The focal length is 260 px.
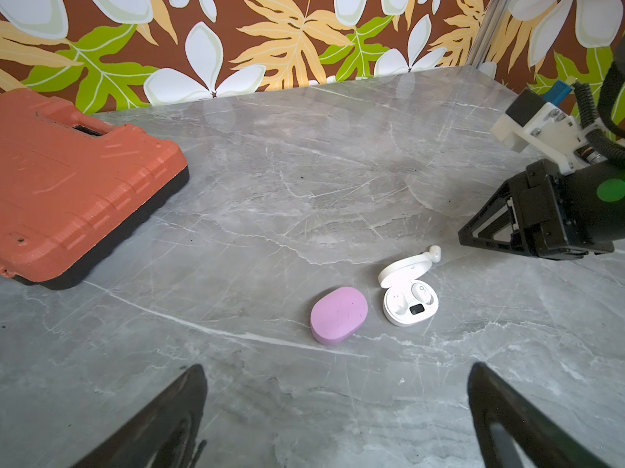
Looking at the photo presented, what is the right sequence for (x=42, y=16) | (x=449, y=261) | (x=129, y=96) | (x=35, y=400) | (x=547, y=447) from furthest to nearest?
(x=129, y=96), (x=42, y=16), (x=449, y=261), (x=35, y=400), (x=547, y=447)

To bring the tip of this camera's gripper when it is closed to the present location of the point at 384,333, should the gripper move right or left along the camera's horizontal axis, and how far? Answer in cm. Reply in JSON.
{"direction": "right", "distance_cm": 6.7}

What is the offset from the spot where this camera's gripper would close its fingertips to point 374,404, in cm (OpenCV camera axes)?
(4.8, 9.1, 13.5)

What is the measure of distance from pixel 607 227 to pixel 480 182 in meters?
0.26

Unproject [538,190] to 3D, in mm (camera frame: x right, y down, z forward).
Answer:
(174, -32, 187)

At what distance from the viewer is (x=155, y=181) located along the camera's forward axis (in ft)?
1.07

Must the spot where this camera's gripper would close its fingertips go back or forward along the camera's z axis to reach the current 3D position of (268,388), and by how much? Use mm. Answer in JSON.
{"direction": "forward", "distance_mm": 143}

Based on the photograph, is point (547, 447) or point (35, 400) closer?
point (547, 447)

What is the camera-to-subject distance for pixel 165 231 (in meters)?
0.33

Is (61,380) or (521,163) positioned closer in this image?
(61,380)

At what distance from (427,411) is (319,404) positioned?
0.10 metres

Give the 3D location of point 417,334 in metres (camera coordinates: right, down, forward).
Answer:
(0.110, 0.097, 0.265)

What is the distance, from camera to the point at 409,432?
0.22 meters

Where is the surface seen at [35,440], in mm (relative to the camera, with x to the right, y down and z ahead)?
(-206, 145, 219)

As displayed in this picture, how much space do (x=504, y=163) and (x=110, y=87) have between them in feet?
2.32

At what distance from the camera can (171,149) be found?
1.111 ft

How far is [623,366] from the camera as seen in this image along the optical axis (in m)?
0.25

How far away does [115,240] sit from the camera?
1.015 ft

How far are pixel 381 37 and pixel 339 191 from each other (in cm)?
44.2

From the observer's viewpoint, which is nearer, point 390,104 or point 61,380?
point 61,380

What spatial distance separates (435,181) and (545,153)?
0.20 meters

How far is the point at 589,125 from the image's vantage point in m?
0.19

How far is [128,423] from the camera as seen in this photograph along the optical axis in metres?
0.07

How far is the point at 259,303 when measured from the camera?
0.927ft

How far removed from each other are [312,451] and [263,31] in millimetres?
611

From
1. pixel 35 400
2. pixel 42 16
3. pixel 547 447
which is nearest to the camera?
pixel 547 447

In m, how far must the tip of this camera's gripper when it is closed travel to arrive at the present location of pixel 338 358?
0.17
